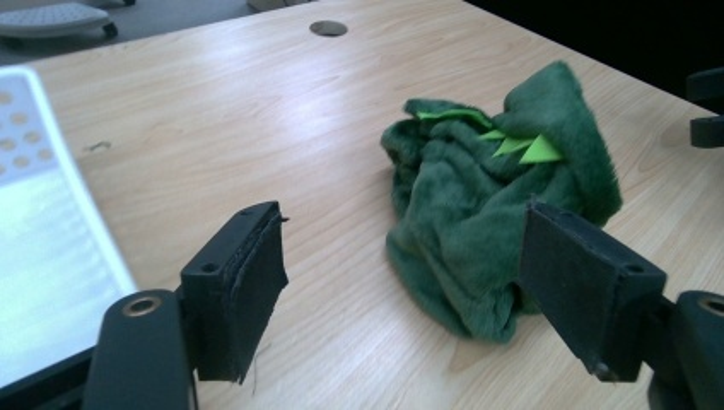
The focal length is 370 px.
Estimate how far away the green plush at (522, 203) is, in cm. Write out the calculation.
Actual size ≈ 13.4 cm
Edges: (386, 239), (615, 179)
Apparent size = √((615 - 386)² + (239 - 179)²) = 237 px
Depth = focal length · actual size / apparent size = 370 · 13.4 / 237 = 20.9 cm
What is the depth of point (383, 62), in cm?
42.7
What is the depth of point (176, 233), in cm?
24.9
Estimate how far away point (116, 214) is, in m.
0.26
